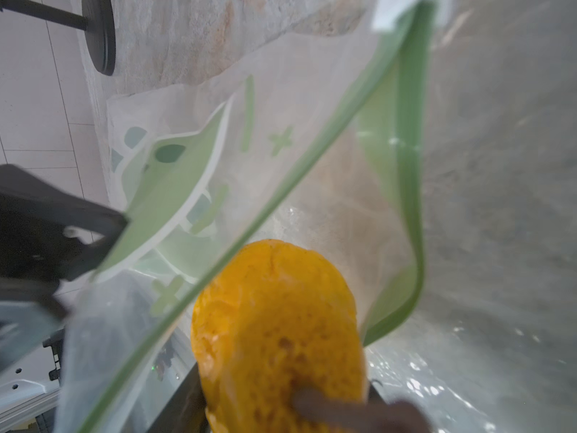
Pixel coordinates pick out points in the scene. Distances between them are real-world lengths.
### The spot at pixel (308, 373) to the spot at pixel (380, 342), how far?
89 millimeters

### what is distance of the spot at pixel (290, 33) to the camera
140 millimeters

### distance from camera to the spot at pixel (308, 373)?
58 millimeters

### what is distance of the spot at pixel (443, 126) to the camera
99 millimeters

### Estimate how far the spot at pixel (546, 392) lies from the spot at pixel (199, 359) in the physical scene.
121 millimeters

### Work out how much farther the spot at pixel (493, 266) lies from the camera than the spot at pixel (199, 359) does.
28 millimeters

### Camera distance of the spot at pixel (546, 392)?
89 millimeters

